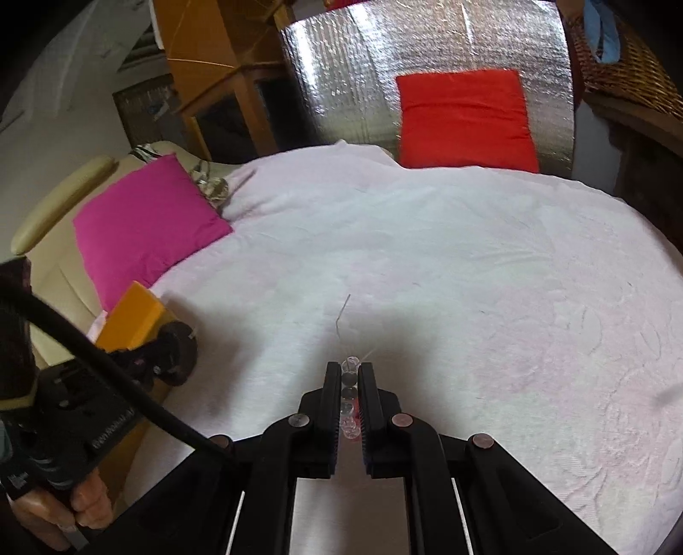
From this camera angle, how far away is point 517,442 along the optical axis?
133 millimetres

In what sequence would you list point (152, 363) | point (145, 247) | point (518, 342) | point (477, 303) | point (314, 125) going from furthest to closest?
point (314, 125) > point (145, 247) > point (477, 303) > point (518, 342) > point (152, 363)

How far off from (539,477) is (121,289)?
730mm

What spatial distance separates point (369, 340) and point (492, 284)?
13.6cm

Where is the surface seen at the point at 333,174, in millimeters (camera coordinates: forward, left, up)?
(542, 28, 285)

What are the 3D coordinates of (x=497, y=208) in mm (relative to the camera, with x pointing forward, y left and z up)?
(339, -234, 143)

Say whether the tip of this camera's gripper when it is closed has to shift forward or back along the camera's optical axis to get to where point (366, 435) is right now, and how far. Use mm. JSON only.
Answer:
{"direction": "back", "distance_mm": 55}

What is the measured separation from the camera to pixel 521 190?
1.223 ft

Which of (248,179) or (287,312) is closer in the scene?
(287,312)

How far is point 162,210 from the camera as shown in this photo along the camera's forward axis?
48.5cm

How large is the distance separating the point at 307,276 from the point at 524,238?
0.934 ft

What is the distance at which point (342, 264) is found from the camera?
1.057 ft

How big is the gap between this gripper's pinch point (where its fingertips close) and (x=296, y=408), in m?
0.10

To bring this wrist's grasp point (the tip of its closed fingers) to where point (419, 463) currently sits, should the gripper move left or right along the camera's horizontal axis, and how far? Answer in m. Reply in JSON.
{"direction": "right", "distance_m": 0.018}

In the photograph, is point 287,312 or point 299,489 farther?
point 287,312

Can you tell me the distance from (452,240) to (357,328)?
169 mm

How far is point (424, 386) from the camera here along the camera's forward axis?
18.7cm

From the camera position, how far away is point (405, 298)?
25.4cm

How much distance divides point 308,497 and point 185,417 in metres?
0.16

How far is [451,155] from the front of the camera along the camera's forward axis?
57.0 cm

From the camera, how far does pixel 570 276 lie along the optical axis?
0.21 metres

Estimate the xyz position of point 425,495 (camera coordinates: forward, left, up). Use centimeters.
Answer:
(4.7, -1.9, -4.6)

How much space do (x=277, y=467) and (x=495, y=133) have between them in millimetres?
784

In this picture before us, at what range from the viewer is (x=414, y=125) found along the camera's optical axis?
617 millimetres

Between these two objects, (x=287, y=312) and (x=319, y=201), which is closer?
(x=287, y=312)

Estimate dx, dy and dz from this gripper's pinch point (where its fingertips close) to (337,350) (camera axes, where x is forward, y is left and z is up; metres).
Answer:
(0.105, 0.008, -0.008)

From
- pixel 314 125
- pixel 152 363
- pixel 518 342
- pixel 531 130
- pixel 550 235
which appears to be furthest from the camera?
pixel 314 125
